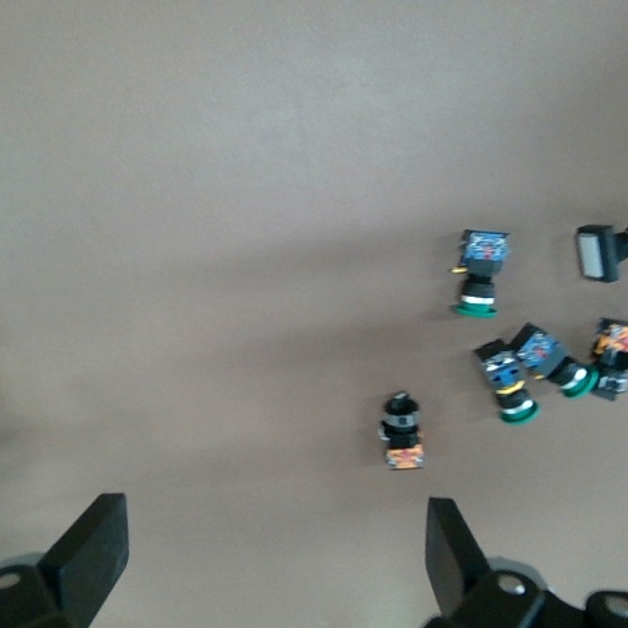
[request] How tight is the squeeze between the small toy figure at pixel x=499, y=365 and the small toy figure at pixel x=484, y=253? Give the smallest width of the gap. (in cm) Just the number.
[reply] 3.0
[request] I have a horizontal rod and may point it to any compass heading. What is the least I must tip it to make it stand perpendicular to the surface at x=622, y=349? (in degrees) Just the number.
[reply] 79
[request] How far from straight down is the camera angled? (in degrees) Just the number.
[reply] 15
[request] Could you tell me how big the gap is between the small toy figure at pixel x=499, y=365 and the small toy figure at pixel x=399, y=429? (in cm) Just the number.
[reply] 7.1
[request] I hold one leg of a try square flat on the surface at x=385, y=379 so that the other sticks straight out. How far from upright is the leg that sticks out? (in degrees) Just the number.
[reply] 0
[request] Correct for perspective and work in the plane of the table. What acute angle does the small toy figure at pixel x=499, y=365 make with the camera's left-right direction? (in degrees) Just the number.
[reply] 61
